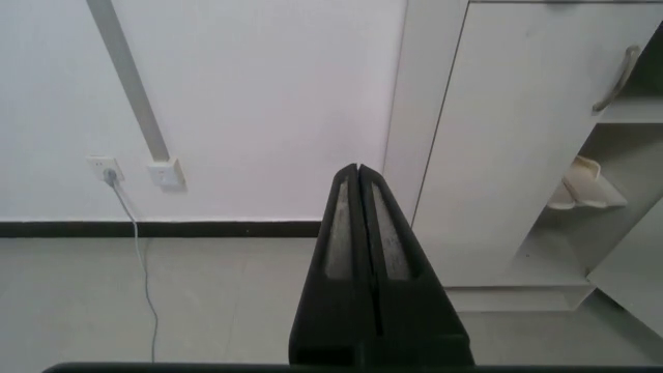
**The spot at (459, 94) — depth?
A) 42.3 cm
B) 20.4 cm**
A) 42.3 cm

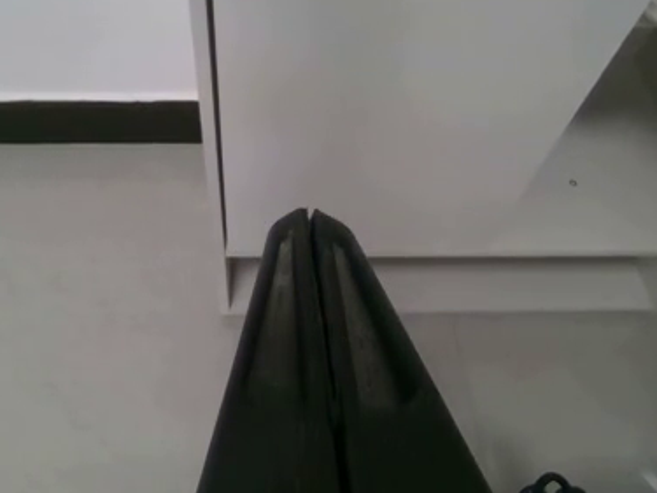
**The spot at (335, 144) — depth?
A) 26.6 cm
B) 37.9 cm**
B) 37.9 cm

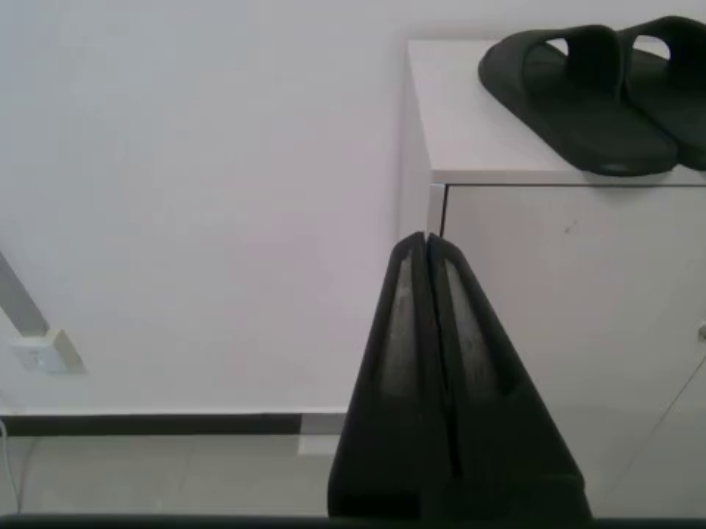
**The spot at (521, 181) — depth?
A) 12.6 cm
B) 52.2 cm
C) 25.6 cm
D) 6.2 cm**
C) 25.6 cm

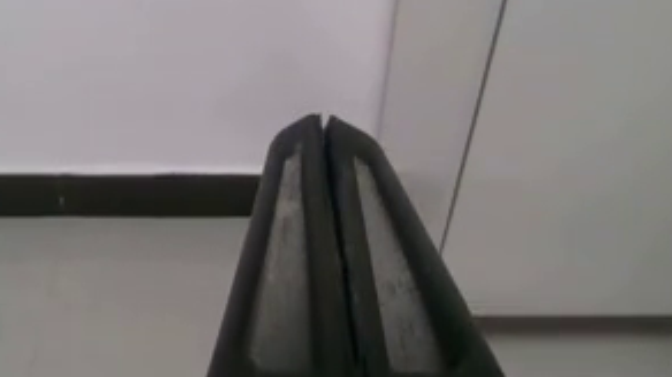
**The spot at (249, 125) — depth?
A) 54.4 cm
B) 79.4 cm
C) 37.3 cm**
B) 79.4 cm

